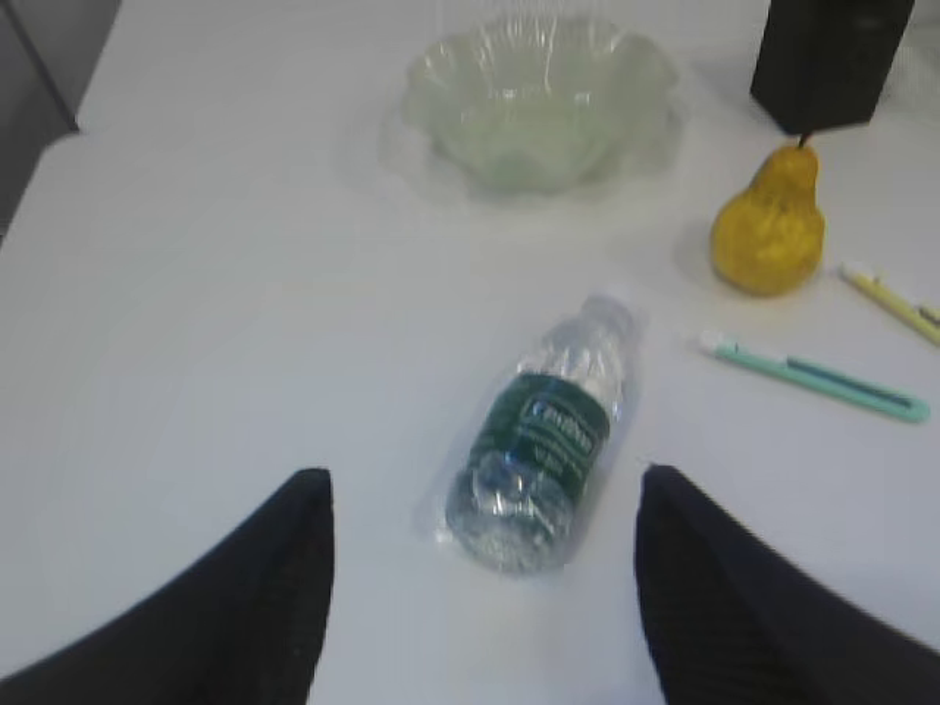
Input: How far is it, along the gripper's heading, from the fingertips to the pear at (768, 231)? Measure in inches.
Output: 13.3in
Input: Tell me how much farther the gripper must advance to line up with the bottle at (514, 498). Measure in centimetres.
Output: 18.3cm
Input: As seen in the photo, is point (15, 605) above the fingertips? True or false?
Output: false
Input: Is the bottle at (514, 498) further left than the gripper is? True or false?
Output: false
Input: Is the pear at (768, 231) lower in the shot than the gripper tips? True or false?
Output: false
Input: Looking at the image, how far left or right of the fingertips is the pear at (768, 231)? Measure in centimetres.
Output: right by 17.7cm
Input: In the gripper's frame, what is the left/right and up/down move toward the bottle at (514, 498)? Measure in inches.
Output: right by 0.6in, down by 4.8in
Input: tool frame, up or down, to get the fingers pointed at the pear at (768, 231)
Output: down
